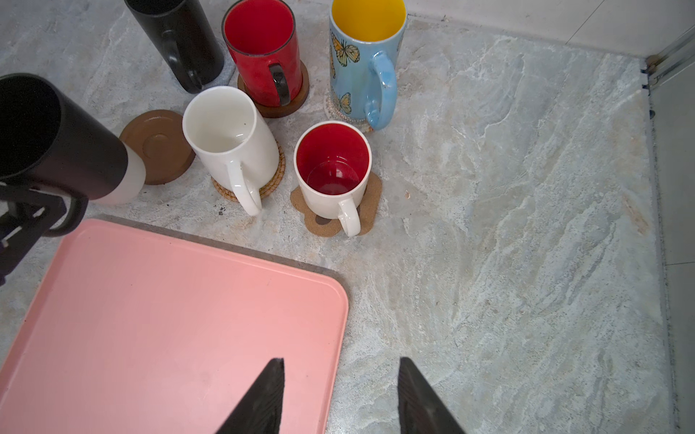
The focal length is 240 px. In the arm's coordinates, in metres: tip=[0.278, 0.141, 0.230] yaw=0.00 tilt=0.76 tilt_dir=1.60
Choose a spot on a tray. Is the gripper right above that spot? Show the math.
Tray: at (151, 319)
Spot straight below the gripper: (336, 330)
Offset right in the image ≈ -0.232 m
Offset up in the image ≈ 0.013 m
Image right, in the arm's axes = (cos(yaw), sin(yaw)) = (cos(0.00), sin(0.00)) = (1.000, 0.000)
Image up, in the arm's axes = (-sin(yaw), cos(yaw)) = (0.000, 1.000)
Move = offset right · image right + offset up · image up = -0.232 · (1.000, 0.000) + 0.013 · (0.000, 1.000) = (-0.232, 0.013) m
Target = tip + move = (0.278, 0.141) + (-0.232, 0.013) = (0.046, 0.154) m
Length of the move = √((-0.232)² + 0.013²) = 0.232 m
Lined up (within 0.02 m)? 0.232 ≥ 0.02, so no
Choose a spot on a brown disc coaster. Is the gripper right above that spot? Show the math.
Brown disc coaster: at (158, 147)
Spot straight below the gripper: (336, 330)
Offset right in the image ≈ -0.258 m
Offset up in the image ≈ 0.237 m
Image right, in the arm's axes = (cos(yaw), sin(yaw)) = (cos(0.00), sin(0.00)) = (1.000, 0.000)
Image up, in the arm's axes = (-sin(yaw), cos(yaw)) = (0.000, 1.000)
Move = offset right · image right + offset up · image up = -0.258 · (1.000, 0.000) + 0.237 · (0.000, 1.000) = (-0.258, 0.237) m
Target = tip + move = (0.278, 0.141) + (-0.258, 0.237) = (0.020, 0.378) m
Length of the move = √((-0.258)² + 0.237²) = 0.350 m
Lined up (within 0.02 m)? 0.350 ≥ 0.02, so no
